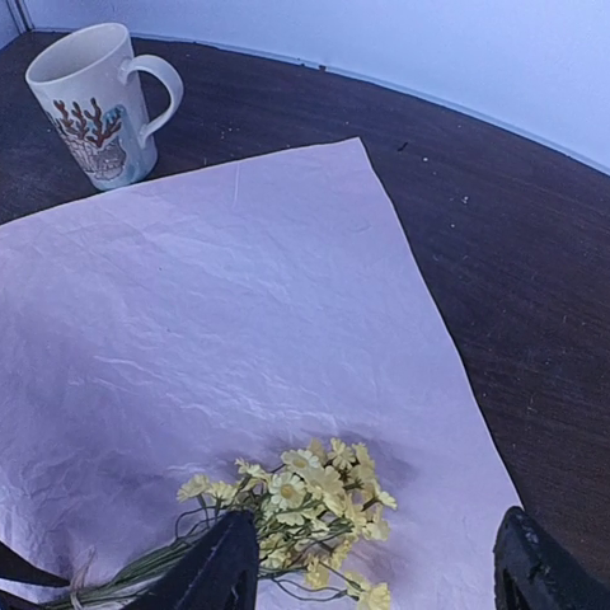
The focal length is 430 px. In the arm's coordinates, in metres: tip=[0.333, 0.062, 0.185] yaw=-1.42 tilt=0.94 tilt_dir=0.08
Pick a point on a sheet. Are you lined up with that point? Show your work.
Sheet: at (156, 331)
Spot straight below the gripper: (352, 531)
Gap right in the image ≈ -0.144 m
Gap up in the image ≈ 0.131 m
Image right, in the arm's axes = (cos(yaw), sin(yaw)) = (cos(-1.42), sin(-1.42)) = (0.150, -0.989)
Image up, in the arm's axes = (-sin(yaw), cos(yaw)) = (0.989, 0.150)
Move = gap right * image right + gap up * image up = -0.144 * (0.150, -0.989) + 0.131 * (0.989, 0.150) = (0.108, 0.162) m
Goal = tip + move = (0.333, 0.062) + (0.108, 0.162) = (0.441, 0.224) m
Length of the move = sqrt(0.108^2 + 0.162^2) = 0.195 m
Lined up (within 0.02 m)? 0.195 >= 0.02, so no
